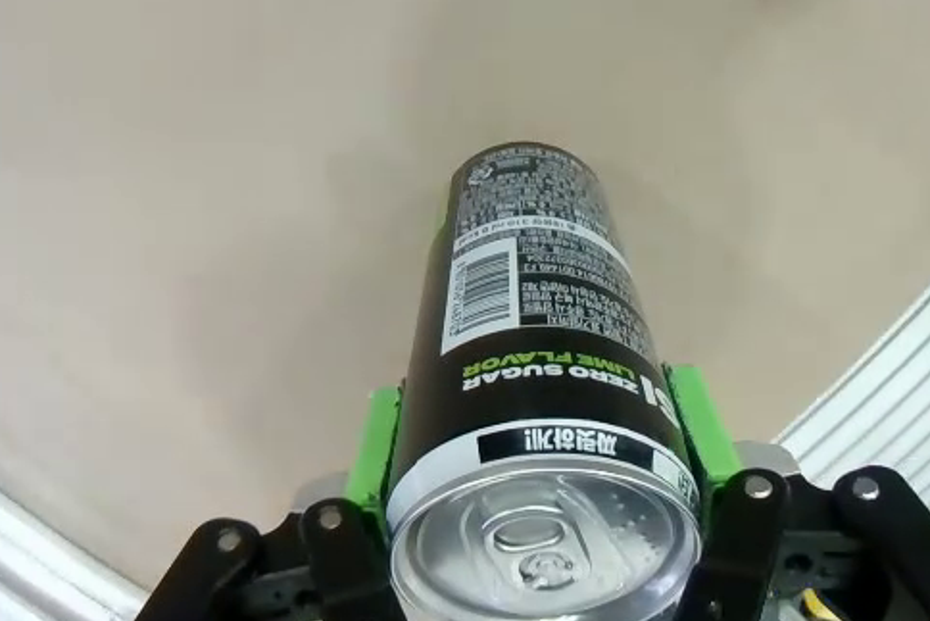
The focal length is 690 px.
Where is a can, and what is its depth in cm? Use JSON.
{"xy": [540, 508], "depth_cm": 10.6}
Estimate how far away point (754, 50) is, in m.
0.24
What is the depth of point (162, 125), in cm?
23.6
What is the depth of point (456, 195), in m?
0.21
